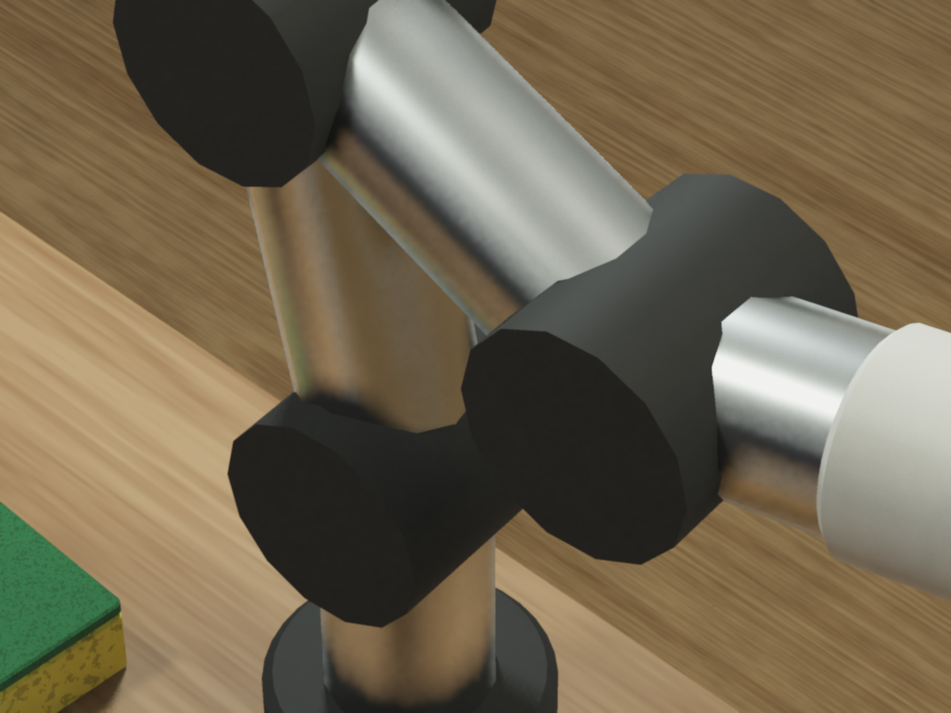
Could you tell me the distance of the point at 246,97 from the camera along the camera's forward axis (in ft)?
3.30

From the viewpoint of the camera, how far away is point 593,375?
36.93 inches

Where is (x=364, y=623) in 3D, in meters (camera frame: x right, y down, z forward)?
(-0.037, 0.089, 1.125)

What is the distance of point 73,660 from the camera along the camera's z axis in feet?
4.03

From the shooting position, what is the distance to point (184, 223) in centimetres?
286.7

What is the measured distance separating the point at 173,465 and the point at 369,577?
0.24 metres

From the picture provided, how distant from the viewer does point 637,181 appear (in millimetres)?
2906

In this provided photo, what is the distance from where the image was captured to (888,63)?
3025 mm

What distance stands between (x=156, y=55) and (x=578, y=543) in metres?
0.20

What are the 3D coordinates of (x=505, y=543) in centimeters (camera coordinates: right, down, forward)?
(2.3, 14.3, 258.7)

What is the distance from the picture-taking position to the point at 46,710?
4.037ft

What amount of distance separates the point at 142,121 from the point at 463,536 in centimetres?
190.5

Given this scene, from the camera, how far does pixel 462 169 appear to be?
3.217 ft

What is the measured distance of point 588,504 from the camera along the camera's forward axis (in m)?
0.97

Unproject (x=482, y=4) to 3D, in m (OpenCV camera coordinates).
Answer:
(0.002, -0.108, 1.039)

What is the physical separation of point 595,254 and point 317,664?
0.29 metres

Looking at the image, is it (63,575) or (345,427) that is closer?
(345,427)

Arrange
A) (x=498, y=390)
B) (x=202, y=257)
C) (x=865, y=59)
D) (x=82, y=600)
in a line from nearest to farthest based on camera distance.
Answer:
(x=498, y=390), (x=82, y=600), (x=202, y=257), (x=865, y=59)

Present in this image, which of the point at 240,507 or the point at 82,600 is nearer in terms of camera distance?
the point at 240,507

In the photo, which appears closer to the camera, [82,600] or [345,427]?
[345,427]

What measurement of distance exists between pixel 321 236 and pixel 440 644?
0.18 metres

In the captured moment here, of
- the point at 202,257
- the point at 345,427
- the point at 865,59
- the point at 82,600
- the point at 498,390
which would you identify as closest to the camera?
the point at 498,390

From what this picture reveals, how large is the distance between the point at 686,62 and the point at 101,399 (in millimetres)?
1723
